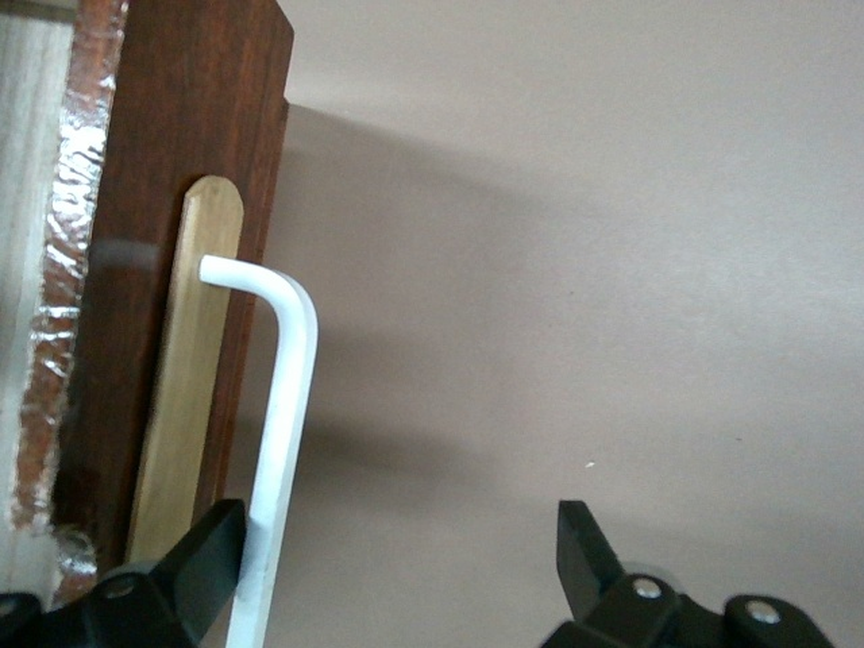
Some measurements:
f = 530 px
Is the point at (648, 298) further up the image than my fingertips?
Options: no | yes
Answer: yes
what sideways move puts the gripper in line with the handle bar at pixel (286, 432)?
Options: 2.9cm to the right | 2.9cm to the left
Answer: 2.9cm to the left
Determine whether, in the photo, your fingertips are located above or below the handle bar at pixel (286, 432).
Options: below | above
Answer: below
